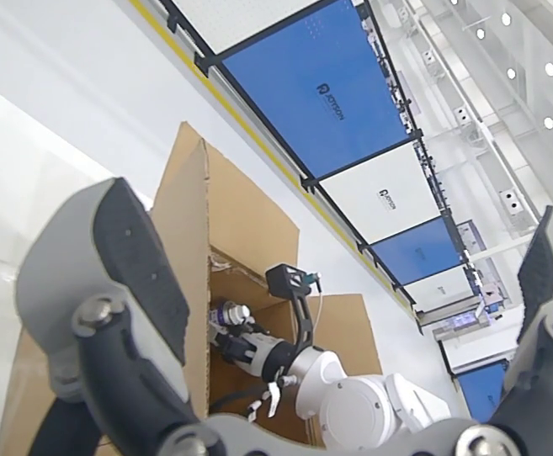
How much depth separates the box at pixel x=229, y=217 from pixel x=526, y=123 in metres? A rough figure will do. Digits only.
6.4
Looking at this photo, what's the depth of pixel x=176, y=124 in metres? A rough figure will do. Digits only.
2.2
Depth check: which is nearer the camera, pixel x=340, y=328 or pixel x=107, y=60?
pixel x=340, y=328
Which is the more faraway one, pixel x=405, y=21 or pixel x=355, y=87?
pixel x=405, y=21
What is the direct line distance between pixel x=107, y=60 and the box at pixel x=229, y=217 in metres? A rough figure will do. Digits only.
1.6
